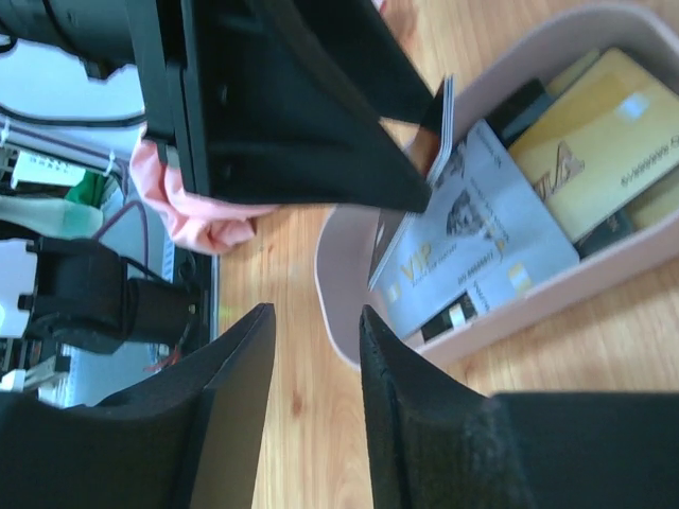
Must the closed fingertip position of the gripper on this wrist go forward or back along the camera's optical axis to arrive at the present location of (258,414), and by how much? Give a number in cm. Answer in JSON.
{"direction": "back", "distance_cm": 2.8}

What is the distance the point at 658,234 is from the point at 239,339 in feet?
0.433

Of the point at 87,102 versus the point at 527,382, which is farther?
the point at 87,102

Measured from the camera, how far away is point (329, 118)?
143mm

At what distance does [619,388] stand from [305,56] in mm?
170

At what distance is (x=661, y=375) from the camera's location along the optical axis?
0.171 m

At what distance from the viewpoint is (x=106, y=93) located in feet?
1.940

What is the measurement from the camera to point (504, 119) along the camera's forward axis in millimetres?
213

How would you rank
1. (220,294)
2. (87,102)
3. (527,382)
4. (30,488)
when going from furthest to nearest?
(87,102) → (220,294) → (527,382) → (30,488)

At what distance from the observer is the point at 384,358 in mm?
96

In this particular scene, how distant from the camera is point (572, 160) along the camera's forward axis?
18.4 centimetres

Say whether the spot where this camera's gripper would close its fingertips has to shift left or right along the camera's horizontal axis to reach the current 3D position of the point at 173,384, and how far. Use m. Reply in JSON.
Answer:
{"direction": "left", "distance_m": 0.021}

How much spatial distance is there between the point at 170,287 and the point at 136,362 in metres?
0.184

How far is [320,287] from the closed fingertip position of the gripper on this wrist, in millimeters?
110

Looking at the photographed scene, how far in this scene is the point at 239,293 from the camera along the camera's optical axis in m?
0.410

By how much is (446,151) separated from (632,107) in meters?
0.073

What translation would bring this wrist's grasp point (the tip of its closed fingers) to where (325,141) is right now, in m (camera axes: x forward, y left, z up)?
(0.001, -0.004, 0.056)

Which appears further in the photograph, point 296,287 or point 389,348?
point 296,287

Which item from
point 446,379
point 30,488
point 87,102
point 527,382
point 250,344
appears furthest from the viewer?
point 87,102

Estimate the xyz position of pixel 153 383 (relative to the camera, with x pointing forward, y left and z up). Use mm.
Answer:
(83, 34, -24)

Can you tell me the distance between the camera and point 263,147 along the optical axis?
0.149 m

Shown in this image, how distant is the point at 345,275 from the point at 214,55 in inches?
6.52

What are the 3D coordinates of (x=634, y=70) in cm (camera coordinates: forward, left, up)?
(17.0, -11.0, 6.9)

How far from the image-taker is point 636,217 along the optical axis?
16.7 cm

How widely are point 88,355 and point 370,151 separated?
716 millimetres

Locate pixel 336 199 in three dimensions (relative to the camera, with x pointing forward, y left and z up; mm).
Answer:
(166, 1, 20)

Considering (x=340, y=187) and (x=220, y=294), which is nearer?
(x=340, y=187)
